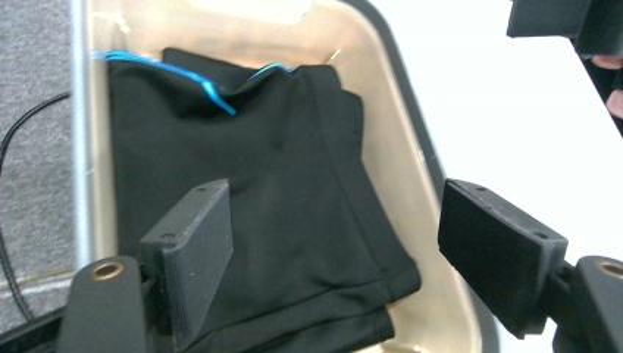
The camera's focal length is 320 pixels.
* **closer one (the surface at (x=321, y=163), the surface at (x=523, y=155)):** The surface at (x=321, y=163).
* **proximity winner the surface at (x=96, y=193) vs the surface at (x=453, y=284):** The surface at (x=96, y=193).
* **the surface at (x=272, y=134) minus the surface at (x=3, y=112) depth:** -56.9 centimetres.
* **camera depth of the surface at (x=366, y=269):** 20.2 centimetres.
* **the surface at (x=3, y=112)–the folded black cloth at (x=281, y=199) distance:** 96.8 centimetres.
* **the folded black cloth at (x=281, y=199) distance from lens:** 21.8 centimetres.
